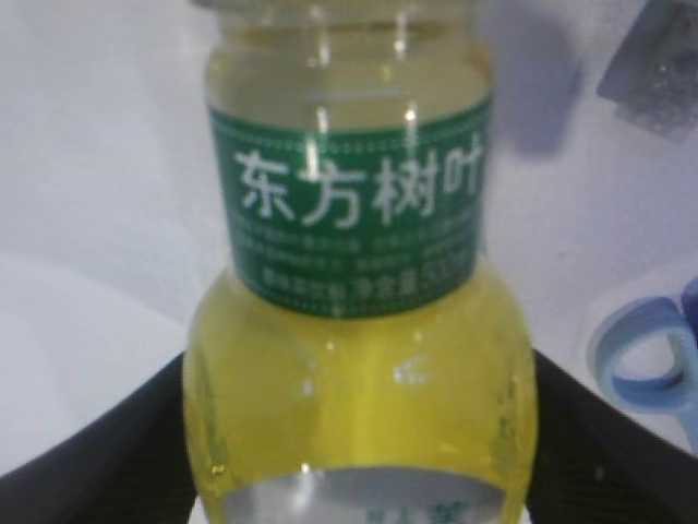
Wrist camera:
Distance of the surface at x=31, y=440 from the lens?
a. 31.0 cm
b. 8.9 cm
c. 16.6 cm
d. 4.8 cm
c
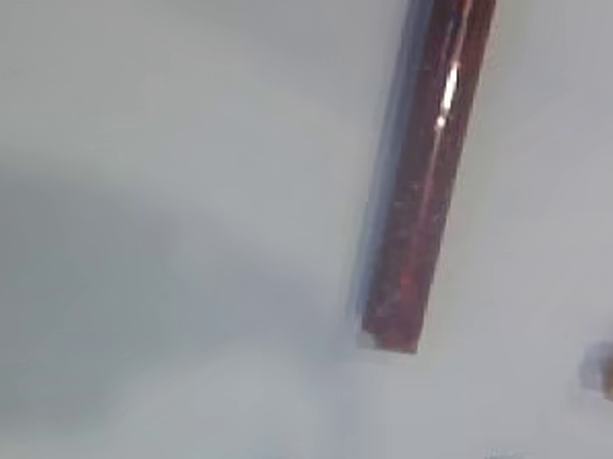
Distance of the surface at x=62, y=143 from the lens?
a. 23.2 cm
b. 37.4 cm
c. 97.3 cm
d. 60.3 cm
a
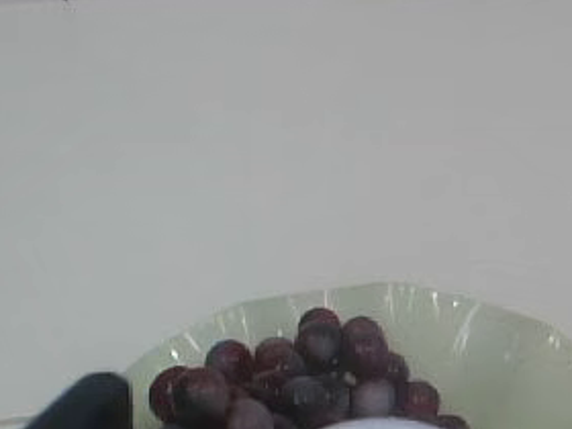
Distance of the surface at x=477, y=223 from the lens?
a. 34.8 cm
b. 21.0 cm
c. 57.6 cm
c
